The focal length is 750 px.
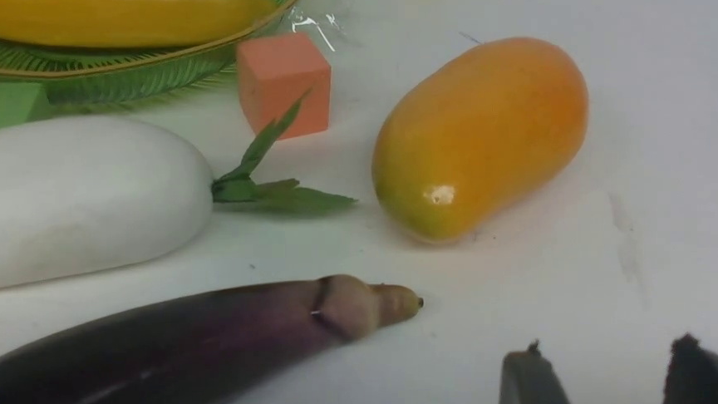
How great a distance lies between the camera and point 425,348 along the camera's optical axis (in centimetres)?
26.7

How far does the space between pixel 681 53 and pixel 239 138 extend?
24.9cm

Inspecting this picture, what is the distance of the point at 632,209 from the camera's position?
329 mm

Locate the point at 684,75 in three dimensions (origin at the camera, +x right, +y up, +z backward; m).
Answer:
(0.171, 0.066, -0.412)

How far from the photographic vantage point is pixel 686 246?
12.38 inches

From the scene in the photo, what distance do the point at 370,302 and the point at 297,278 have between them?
43 mm

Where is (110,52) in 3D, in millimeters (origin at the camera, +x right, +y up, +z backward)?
(-133, 80, -399)

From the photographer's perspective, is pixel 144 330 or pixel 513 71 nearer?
pixel 144 330

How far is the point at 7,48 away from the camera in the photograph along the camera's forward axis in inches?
15.56

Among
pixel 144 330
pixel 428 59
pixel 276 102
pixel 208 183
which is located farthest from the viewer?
pixel 428 59

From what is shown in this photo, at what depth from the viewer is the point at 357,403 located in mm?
249

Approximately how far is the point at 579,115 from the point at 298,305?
0.146 metres

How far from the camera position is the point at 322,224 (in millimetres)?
313

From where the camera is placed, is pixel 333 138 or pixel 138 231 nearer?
pixel 138 231

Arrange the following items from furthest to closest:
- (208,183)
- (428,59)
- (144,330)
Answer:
(428,59) → (208,183) → (144,330)

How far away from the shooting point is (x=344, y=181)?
335mm

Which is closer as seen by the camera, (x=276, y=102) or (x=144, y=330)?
(x=144, y=330)

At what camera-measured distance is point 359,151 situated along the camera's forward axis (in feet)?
1.152

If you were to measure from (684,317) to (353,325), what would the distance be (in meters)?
0.126

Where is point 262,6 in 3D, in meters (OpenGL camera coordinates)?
(-0.051, 0.103, -0.397)

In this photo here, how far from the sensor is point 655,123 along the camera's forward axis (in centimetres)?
37.7

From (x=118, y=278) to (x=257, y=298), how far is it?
75 mm

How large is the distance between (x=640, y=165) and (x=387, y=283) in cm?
14.0
